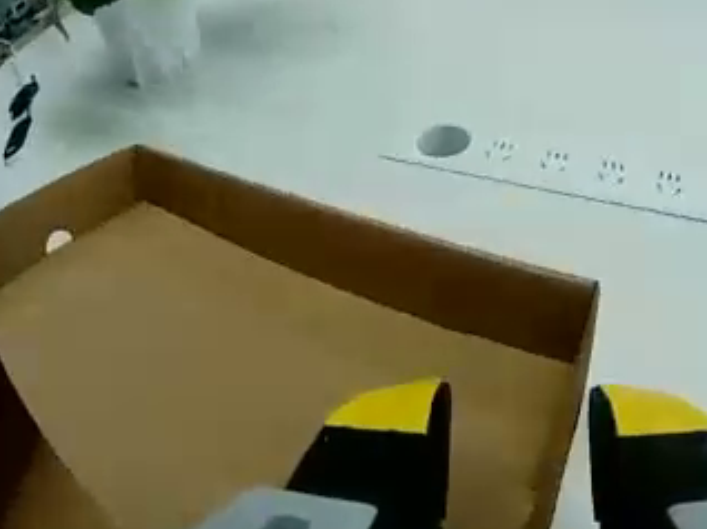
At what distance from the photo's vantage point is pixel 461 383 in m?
0.18

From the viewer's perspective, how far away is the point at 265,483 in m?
0.15

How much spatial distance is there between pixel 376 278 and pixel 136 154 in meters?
0.20

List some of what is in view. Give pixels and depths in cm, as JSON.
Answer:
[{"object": "built-in socket strip", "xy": [590, 178], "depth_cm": 29.3}]

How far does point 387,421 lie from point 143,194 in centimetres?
27.6

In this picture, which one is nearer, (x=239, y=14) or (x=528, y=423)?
(x=528, y=423)

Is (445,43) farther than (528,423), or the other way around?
(445,43)

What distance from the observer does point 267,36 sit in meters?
0.59

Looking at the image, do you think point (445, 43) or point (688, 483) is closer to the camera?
point (688, 483)

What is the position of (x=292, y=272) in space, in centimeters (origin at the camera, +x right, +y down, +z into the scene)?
(-3.2, 0.5, 24.2)

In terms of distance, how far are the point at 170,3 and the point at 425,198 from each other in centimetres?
44.9

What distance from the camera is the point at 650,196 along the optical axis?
0.883 ft

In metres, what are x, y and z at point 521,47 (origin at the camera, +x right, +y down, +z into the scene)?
(0.171, -0.230, 0.434)

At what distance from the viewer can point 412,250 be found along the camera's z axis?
0.19 meters

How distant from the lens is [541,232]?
277 millimetres

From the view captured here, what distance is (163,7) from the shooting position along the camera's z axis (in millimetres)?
503

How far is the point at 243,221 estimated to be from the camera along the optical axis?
0.25 m

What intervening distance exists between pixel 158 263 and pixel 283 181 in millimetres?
143
